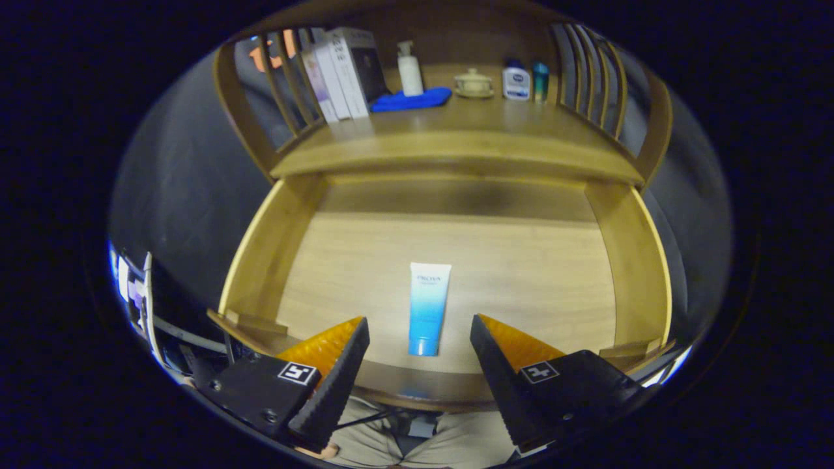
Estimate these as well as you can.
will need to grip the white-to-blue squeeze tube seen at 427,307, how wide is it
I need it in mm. about 39 mm
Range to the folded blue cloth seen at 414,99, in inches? about 12.6 in
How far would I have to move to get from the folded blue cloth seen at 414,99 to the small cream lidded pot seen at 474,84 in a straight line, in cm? about 13.2 cm
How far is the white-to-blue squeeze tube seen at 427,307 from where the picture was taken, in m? about 0.216 m
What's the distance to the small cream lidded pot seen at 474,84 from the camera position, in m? about 0.300 m
